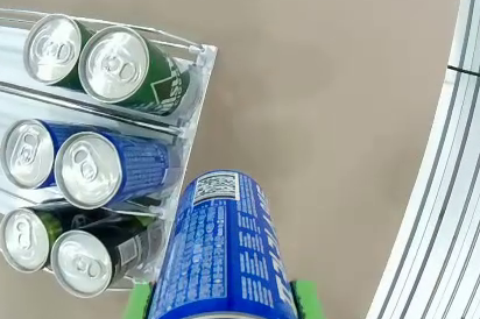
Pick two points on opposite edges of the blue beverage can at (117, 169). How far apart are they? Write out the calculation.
Physical size ≈ 4.8 cm
Opposite edges: (111, 131), (123, 200)
Size in the image = √((123 - 111)² + (200 - 131)²) = 70 px
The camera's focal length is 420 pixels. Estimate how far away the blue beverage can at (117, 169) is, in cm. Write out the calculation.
Depth = focal length × physical size / size in the image = 420 × 4.8 / 70 = 28.8 cm
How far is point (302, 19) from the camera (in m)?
0.380
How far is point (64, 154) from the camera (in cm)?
27.5
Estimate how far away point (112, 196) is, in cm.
27.0
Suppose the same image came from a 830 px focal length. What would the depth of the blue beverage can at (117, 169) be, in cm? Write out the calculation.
Depth = focal length × physical size / size in the image = 830 × 4.8 / 70 = 56.9 cm
